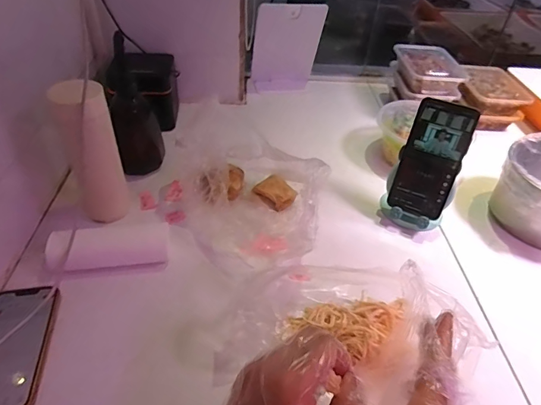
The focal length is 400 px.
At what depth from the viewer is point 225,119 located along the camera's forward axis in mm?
582

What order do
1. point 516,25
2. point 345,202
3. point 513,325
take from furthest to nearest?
point 516,25
point 345,202
point 513,325

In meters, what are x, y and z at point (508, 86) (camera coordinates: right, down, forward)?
(0.521, -0.254, 0.870)

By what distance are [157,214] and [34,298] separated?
0.199 metres

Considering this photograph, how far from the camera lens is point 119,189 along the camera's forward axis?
0.583m

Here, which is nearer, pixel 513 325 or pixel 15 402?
pixel 15 402

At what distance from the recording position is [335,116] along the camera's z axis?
34.50 inches

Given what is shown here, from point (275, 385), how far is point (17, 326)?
1.089ft

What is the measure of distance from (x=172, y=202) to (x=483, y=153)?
1.973 ft

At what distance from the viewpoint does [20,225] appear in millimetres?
525

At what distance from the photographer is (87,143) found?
19.20 inches

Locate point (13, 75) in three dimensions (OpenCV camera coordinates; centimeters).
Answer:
(-41.5, -20.6, 64.2)

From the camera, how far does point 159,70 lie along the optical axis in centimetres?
71.0

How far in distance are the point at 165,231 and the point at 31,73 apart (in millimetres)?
393

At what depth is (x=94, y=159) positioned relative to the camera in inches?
20.19

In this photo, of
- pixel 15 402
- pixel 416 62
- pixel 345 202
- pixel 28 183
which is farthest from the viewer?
pixel 416 62

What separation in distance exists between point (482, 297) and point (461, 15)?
1.137 metres

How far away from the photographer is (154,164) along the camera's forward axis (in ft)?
2.243

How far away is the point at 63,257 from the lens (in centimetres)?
49.2

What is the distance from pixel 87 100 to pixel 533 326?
0.609 m

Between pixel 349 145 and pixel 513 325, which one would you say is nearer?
pixel 513 325

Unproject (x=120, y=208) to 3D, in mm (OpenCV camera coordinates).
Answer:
(-227, 9, 602)
